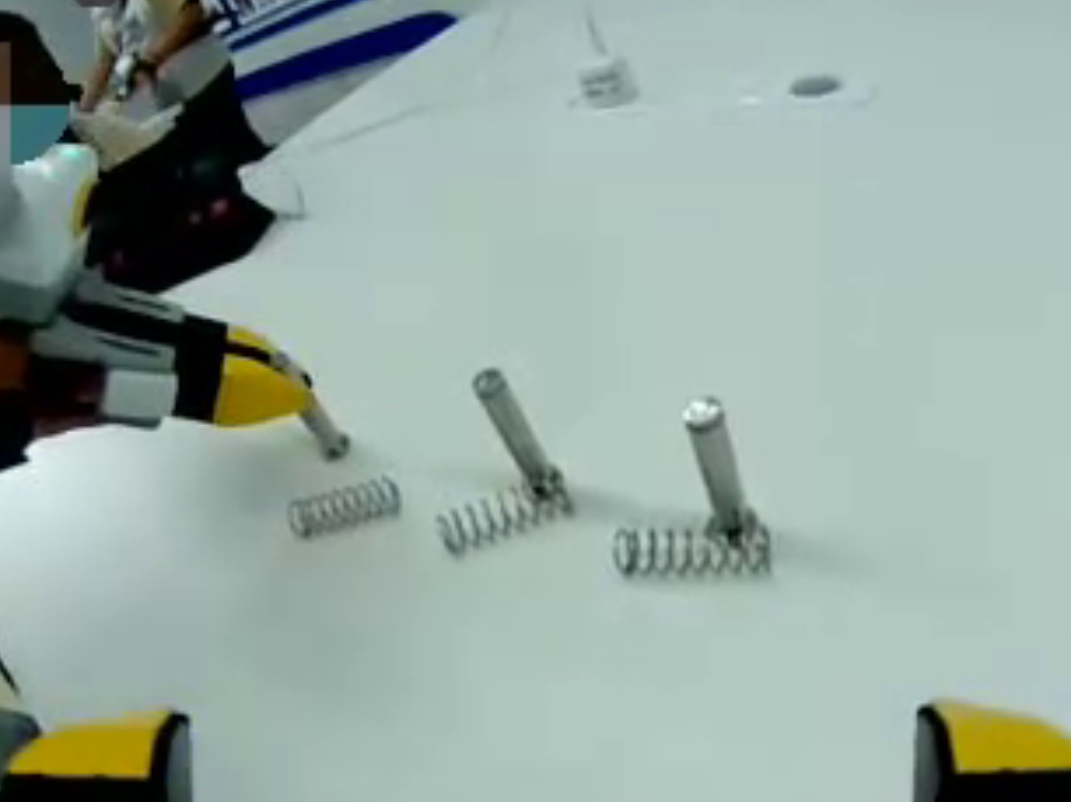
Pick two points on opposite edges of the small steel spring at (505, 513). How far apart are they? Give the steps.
True size: about 5.1 cm
Opposite edges: (441, 537), (562, 492)
Apparent size = sqrt((562 - 441)^2 + (537 - 492)^2) = 129 px
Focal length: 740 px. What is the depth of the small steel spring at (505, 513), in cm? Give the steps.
Depth = focal length * true size / apparent size = 740 * 5.1 / 129 = 29.3 cm
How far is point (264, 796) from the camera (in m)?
0.214
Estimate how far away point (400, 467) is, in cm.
32.4
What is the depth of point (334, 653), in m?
0.256
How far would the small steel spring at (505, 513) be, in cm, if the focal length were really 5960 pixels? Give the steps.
Depth = focal length * true size / apparent size = 5960 * 5.1 / 129 = 235.6 cm
